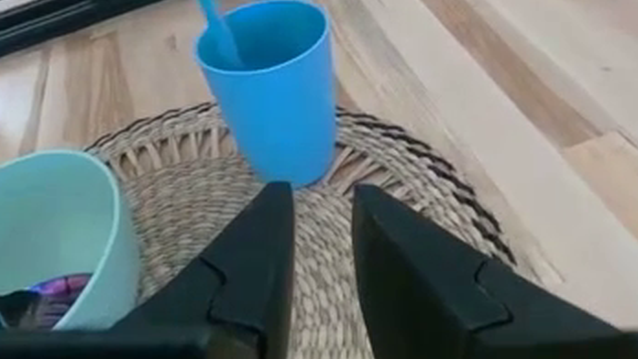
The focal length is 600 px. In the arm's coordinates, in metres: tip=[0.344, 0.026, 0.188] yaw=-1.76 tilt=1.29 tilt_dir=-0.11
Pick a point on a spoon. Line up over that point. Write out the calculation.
Spoon: pixel (32, 310)
Where the gripper would land: below the picture
Error right in the picture ≈ -0.183 m
Error up in the picture ≈ 0.106 m
Picture right, in the arm's axes = (cos(yaw), sin(yaw)) = (cos(-1.76), sin(-1.76)) = (-0.188, -0.982)
Picture up, in the arm's axes = (-sin(yaw), cos(yaw)) = (0.982, -0.188)
Move = error right · picture right + error up · picture up = -0.183 · (-0.188, -0.982) + 0.106 · (0.982, -0.188) = (0.138, 0.160) m
New position = tip + move = (0.344, 0.026) + (0.138, 0.160) = (0.482, 0.186) m
Distance to move = √(0.138² + 0.160²) = 0.211 m
Already lined up (within 0.02 m)? 0.211 ≥ 0.02, so no
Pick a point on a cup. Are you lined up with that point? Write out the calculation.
Cup: pixel (275, 94)
Where the gripper would land: below the picture
Error right in the picture ≈ -0.038 m
Error up in the picture ≈ 0.185 m
Picture right, in the arm's axes = (cos(yaw), sin(yaw)) = (cos(-1.76), sin(-1.76)) = (-0.188, -0.982)
Picture up, in the arm's axes = (-sin(yaw), cos(yaw)) = (0.982, -0.188)
Move = error right · picture right + error up · picture up = -0.038 · (-0.188, -0.982) + 0.185 · (0.982, -0.188) = (0.189, 0.003) m
New position = tip + move = (0.344, 0.026) + (0.189, 0.003) = (0.533, 0.029) m
Distance to move = √(0.189² + 0.003²) = 0.189 m
Lined up (within 0.02 m)? 0.189 ≥ 0.02, so no
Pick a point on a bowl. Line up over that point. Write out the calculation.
Bowl: pixel (35, 224)
Where the gripper would land: below the picture
Error right in the picture ≈ -0.200 m
Error up in the picture ≈ 0.165 m
Picture right, in the arm's axes = (cos(yaw), sin(yaw)) = (cos(-1.76), sin(-1.76)) = (-0.188, -0.982)
Picture up, in the arm's axes = (-sin(yaw), cos(yaw)) = (0.982, -0.188)
Move = error right · picture right + error up · picture up = -0.200 · (-0.188, -0.982) + 0.165 · (0.982, -0.188) = (0.200, 0.165) m
New position = tip + move = (0.344, 0.026) + (0.200, 0.165) = (0.544, 0.191) m
Distance to move = √(0.200² + 0.165²) = 0.259 m
Already lined up (within 0.02 m)? 0.259 ≥ 0.02, so no
